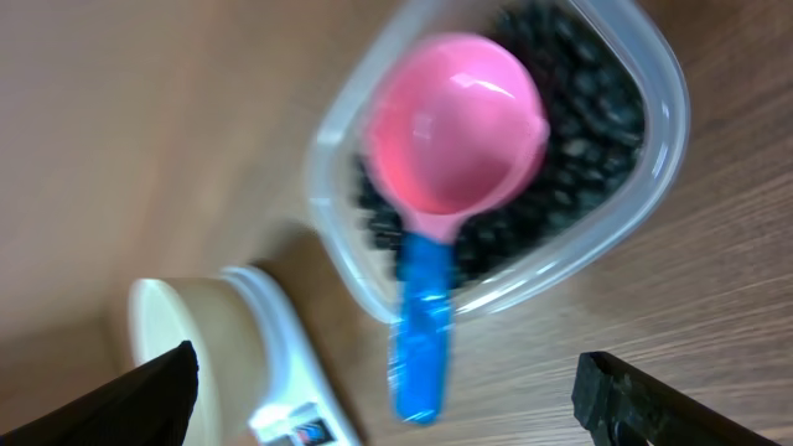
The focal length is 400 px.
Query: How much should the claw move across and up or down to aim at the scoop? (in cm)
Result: right: 3 cm, up: 3 cm
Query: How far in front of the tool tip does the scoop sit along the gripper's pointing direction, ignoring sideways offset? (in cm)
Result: 11 cm
